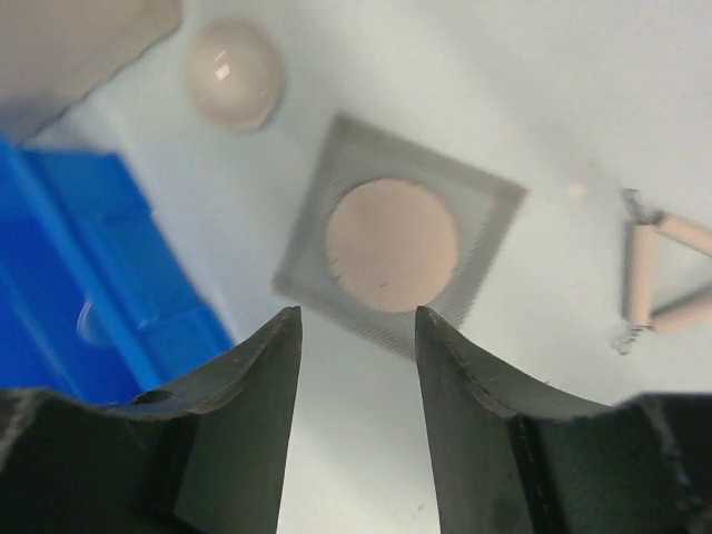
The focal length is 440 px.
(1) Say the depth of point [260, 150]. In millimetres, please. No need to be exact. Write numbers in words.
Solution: Two hundred eighty-eight millimetres
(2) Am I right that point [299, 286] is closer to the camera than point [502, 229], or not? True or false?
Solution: False
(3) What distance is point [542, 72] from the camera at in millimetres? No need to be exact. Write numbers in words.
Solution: Two hundred thirty-five millimetres
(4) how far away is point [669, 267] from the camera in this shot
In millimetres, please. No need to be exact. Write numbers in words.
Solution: Two hundred thirty-three millimetres
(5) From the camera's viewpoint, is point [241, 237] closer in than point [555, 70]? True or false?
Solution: False
